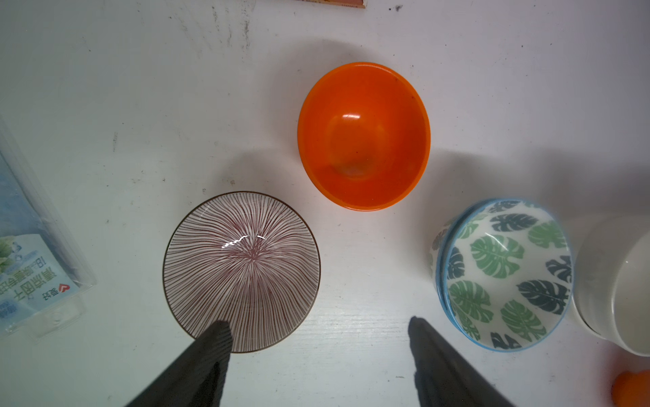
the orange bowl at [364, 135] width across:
11.1 centimeters
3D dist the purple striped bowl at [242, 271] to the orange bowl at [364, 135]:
17.1 centimeters
